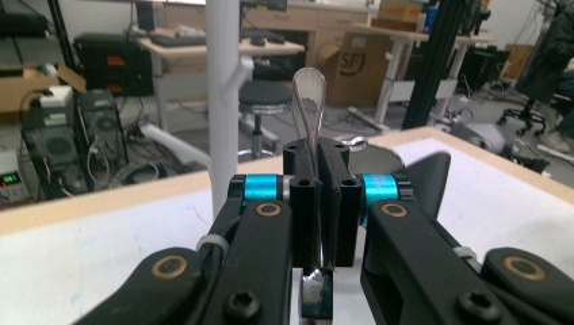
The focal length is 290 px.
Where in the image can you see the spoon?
[309, 92]

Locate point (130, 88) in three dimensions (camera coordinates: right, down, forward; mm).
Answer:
(-1283, -605, 2395)

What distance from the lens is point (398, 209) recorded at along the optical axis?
75 mm

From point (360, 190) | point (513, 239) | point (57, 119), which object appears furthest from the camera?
point (57, 119)

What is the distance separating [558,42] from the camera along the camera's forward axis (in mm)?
2308

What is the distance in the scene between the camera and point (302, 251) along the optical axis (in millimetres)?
84

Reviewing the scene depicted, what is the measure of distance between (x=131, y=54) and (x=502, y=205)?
2.560 m

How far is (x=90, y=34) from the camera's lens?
226.5 cm

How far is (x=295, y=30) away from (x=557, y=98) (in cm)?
231.3

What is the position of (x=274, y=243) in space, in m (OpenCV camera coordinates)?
(-0.003, 0.017, 0.062)

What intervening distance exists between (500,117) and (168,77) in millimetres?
3011

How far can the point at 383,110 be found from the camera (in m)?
2.369

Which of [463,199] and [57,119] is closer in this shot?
[463,199]

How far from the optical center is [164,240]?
0.324 m

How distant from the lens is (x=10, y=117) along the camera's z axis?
5.934 ft

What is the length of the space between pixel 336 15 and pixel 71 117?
2203mm

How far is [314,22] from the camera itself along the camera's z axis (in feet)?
8.382

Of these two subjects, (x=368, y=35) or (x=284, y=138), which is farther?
(x=368, y=35)
